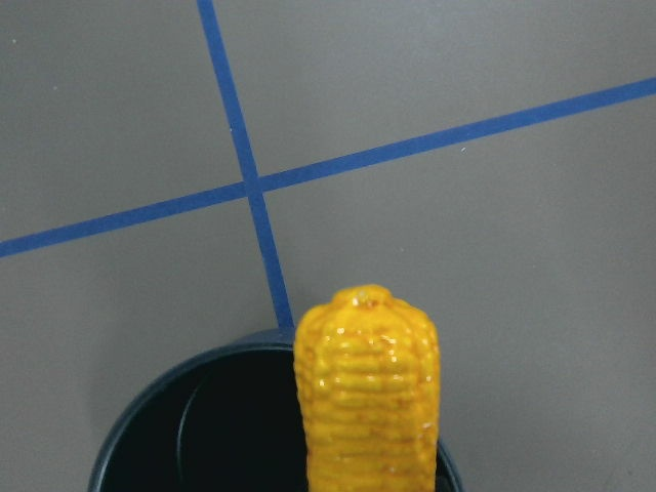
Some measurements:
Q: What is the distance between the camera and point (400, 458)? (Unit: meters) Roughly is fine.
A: approx. 0.13 m
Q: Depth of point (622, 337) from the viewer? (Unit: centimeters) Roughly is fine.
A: approx. 29 cm
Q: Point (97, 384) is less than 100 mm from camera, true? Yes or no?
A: no
